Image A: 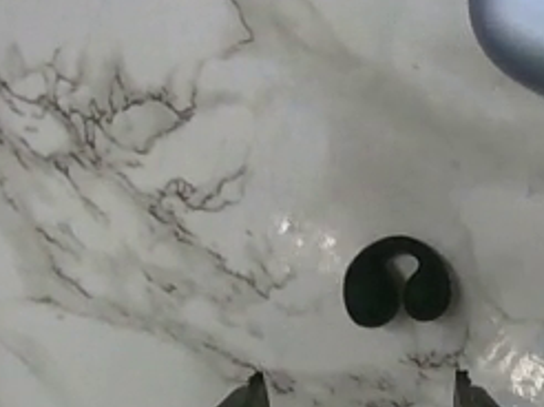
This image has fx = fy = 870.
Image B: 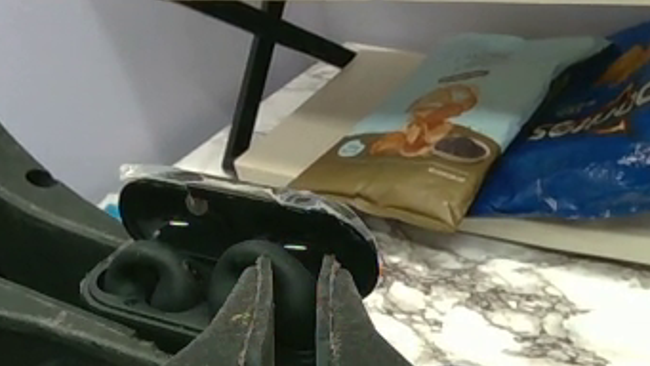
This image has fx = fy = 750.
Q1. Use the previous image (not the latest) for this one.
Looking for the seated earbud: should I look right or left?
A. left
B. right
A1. B

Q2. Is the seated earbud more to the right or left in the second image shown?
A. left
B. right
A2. A

